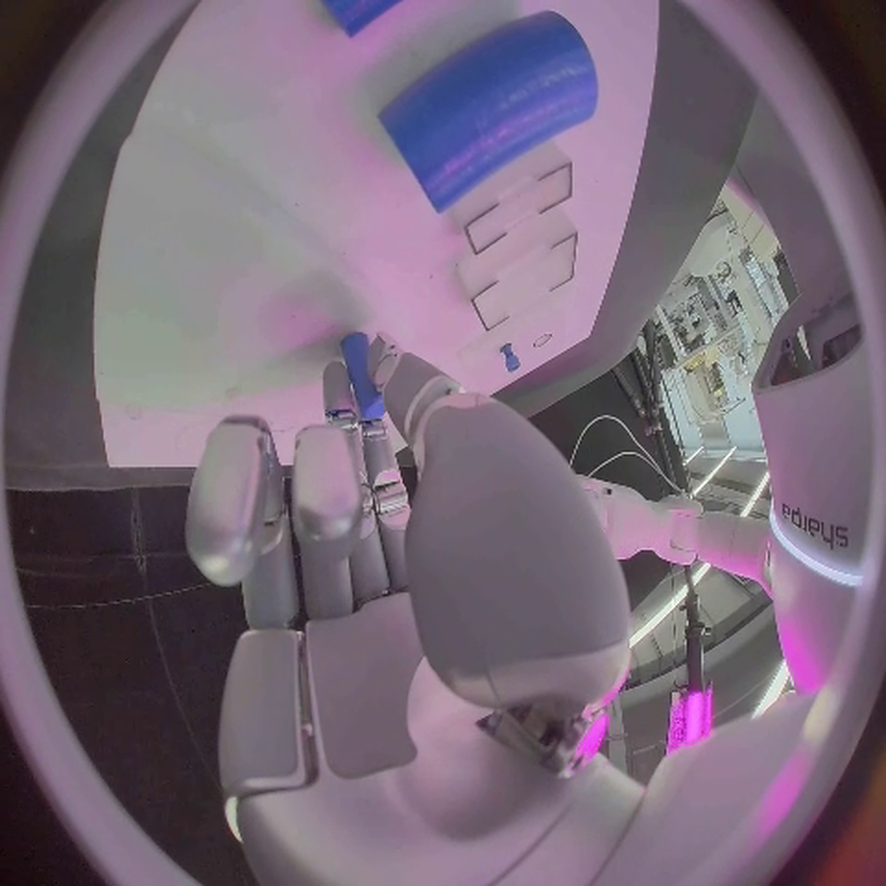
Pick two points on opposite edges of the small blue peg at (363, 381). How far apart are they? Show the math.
Real span ≈ 4.3 cm
Edge pixels: (352, 335), (373, 419)
Span in the image = √((373 - 352)² + (419 - 335)²) = 87 px
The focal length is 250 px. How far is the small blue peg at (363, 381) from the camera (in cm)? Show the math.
Distance from the camera = focal length × real span / span in the image = 250 × 4.3 / 87 = 12.4 cm
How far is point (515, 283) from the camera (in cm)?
13.0
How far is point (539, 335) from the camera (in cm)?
23.9
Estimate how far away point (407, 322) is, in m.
0.15
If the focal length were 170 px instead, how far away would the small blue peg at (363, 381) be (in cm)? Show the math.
Distance from the camera = focal length × real span / span in the image = 170 × 4.3 / 87 = 8.4 cm
